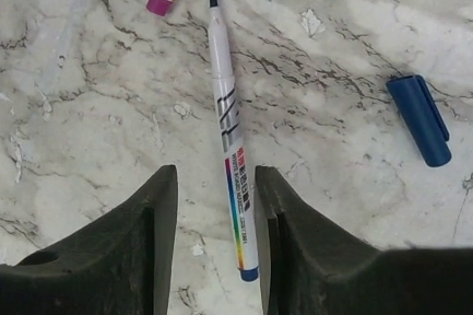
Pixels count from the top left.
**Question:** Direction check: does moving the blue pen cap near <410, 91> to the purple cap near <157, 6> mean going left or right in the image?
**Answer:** left

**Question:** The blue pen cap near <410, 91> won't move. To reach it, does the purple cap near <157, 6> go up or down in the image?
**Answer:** down

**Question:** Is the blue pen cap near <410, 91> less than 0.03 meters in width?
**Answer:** Yes.

